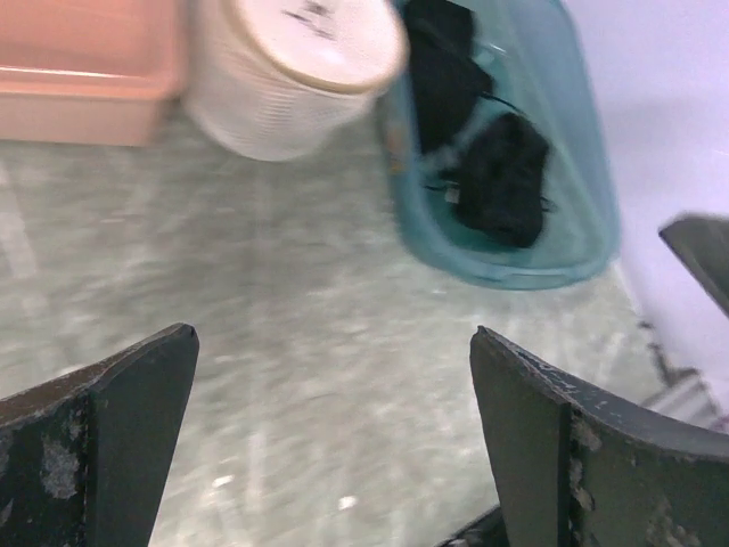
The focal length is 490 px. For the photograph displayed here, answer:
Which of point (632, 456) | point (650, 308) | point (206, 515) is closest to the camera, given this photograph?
point (632, 456)

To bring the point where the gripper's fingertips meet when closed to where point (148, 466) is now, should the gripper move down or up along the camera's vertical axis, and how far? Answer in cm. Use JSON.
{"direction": "down", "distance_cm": 2.7}

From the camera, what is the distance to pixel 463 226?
52.2 centimetres

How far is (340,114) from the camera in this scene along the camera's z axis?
1.360ft

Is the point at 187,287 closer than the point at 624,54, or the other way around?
the point at 187,287

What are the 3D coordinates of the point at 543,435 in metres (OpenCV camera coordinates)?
(0.034, 0.031, 0.093)

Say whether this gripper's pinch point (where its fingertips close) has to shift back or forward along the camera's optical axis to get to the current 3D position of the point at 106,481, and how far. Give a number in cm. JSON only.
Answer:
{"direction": "back", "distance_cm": 5.5}

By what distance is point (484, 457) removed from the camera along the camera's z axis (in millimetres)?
480

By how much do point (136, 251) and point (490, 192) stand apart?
1.084ft

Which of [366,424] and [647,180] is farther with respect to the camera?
[647,180]

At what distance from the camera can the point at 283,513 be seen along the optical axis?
1.285 feet

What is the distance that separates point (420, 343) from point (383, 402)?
0.070 meters

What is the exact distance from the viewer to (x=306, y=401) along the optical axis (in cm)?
42.3

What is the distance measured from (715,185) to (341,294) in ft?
1.413

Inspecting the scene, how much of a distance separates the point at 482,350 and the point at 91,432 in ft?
0.313

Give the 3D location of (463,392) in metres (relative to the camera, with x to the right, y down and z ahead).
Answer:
(0.097, 0.118, 0.488)

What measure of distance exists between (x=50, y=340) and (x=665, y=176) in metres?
0.651

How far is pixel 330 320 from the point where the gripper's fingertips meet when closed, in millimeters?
304

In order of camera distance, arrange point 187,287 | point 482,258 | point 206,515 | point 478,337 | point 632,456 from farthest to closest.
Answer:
1. point 482,258
2. point 187,287
3. point 206,515
4. point 478,337
5. point 632,456

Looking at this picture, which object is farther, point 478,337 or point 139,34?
point 139,34

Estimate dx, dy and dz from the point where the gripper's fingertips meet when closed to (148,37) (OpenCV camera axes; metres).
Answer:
(-0.125, -0.166, 0.154)

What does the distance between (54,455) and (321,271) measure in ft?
1.259

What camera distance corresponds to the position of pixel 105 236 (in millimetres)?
390

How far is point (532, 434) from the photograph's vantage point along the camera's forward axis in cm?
9.9

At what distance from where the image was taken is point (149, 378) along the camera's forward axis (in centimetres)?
11.3

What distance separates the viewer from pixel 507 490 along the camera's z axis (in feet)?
0.373

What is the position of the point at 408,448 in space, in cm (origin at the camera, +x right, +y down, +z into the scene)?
(4.0, 16.0, 45.0)
